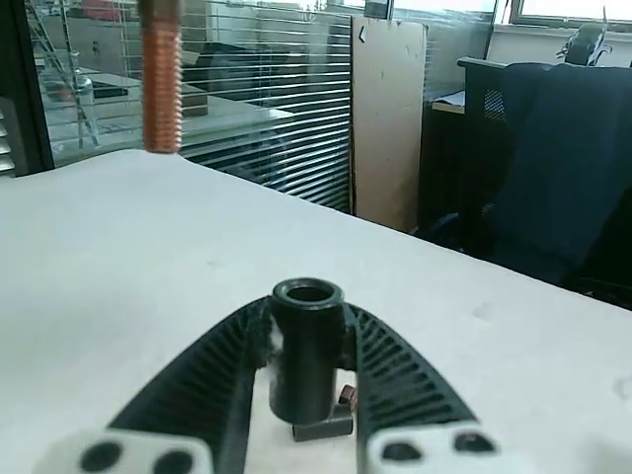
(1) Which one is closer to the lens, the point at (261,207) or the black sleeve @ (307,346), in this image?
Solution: The black sleeve @ (307,346).
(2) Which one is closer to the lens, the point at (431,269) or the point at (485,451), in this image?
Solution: The point at (485,451).
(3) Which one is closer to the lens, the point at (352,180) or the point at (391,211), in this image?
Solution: The point at (352,180).
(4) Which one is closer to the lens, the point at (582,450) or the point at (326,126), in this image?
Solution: The point at (582,450).
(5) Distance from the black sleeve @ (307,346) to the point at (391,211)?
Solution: 122.1 cm.
